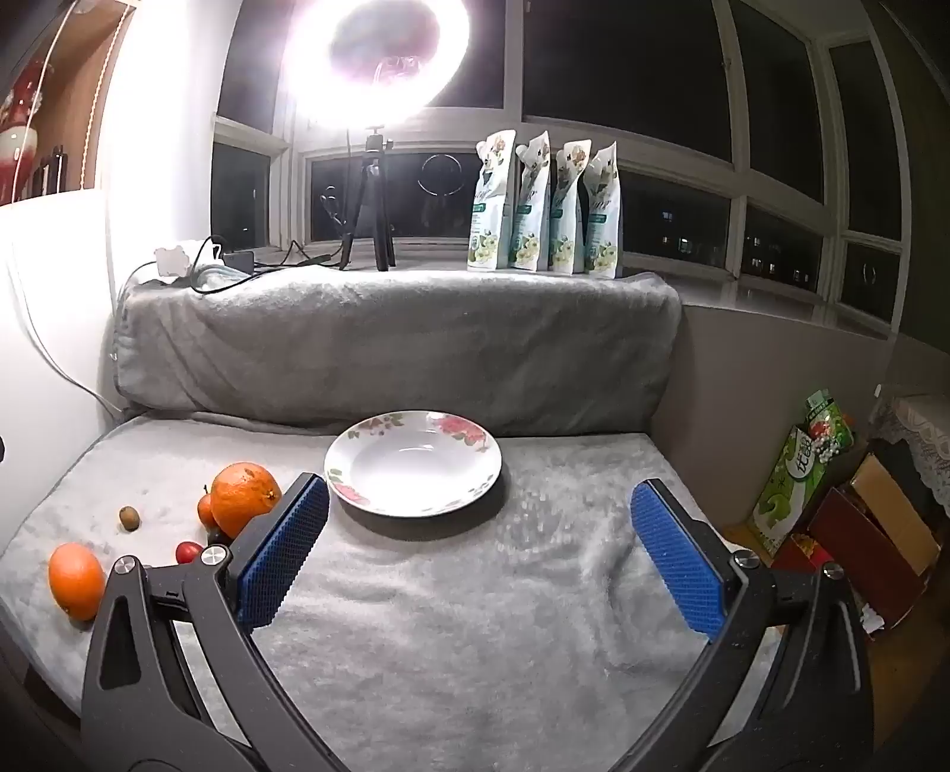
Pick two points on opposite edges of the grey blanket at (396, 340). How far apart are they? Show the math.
True size ≈ 15.9 cm
Edge pixels: (395, 409), (398, 272)
Apparent size = √((398 − 395)² + (409 − 272)²) = 137 px
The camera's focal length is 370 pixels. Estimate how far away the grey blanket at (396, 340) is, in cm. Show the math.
Depth = focal length × true size ÷ apparent size = 370 × 15.9 ÷ 137 = 42.9 cm
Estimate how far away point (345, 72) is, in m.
0.369
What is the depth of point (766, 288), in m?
1.131
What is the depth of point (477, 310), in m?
0.393
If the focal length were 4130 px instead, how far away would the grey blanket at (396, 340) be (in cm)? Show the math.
Depth = focal length × true size ÷ apparent size = 4130 × 15.9 ÷ 137 = 479.3 cm
